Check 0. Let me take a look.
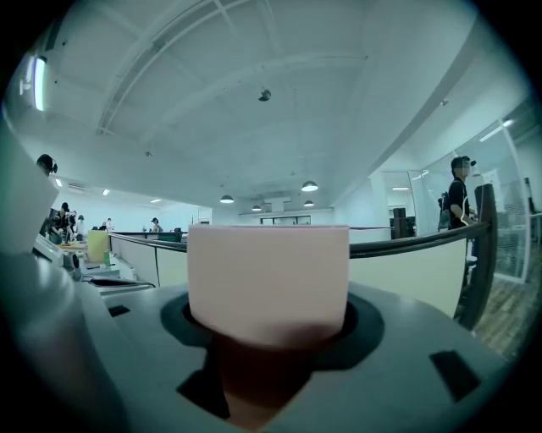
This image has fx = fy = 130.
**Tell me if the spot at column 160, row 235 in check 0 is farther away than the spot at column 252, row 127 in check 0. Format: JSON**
{"result": true}

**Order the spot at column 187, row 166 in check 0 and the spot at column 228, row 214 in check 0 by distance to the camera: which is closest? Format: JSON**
{"result": "spot at column 187, row 166 in check 0"}

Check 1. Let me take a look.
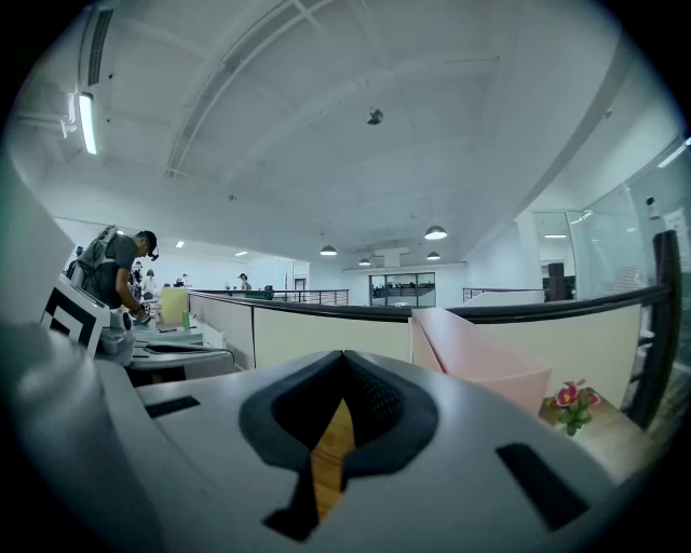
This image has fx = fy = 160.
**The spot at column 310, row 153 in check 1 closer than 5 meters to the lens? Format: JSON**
{"result": true}

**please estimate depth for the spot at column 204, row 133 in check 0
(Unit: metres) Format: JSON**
{"result_m": 2.74}

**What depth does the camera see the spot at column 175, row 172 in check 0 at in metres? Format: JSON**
{"result_m": 3.76}

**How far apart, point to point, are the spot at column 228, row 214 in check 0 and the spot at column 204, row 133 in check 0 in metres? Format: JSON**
{"result_m": 4.62}

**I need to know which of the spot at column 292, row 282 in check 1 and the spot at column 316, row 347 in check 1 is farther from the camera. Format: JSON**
{"result": "spot at column 292, row 282 in check 1"}

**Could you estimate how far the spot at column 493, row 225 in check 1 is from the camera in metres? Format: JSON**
{"result_m": 2.52}

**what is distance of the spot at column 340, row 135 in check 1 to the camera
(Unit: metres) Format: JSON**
{"result_m": 2.21}

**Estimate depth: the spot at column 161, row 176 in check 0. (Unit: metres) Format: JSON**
{"result_m": 3.37}

